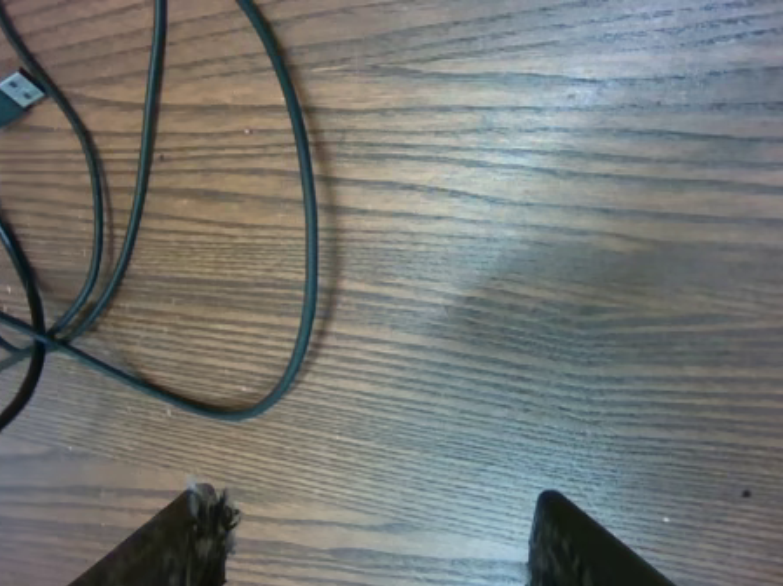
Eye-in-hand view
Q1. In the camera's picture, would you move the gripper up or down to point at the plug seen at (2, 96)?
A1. up

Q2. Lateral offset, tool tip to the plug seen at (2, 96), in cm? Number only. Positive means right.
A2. -15

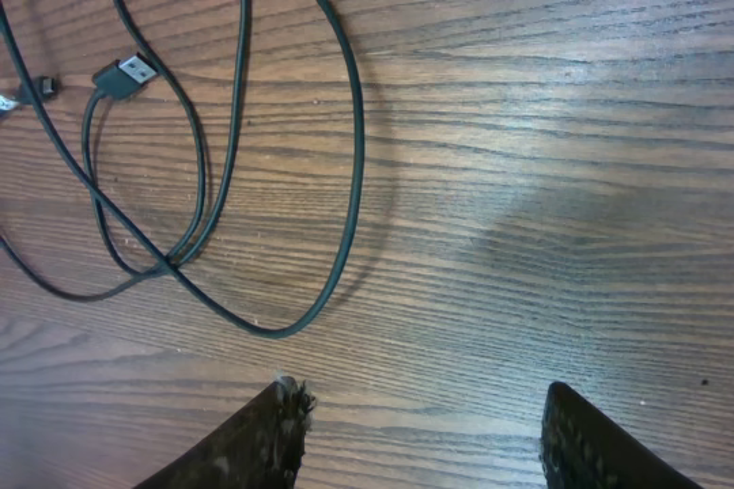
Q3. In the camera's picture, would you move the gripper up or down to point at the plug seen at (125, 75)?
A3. up

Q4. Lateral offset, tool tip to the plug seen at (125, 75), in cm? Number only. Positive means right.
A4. -15

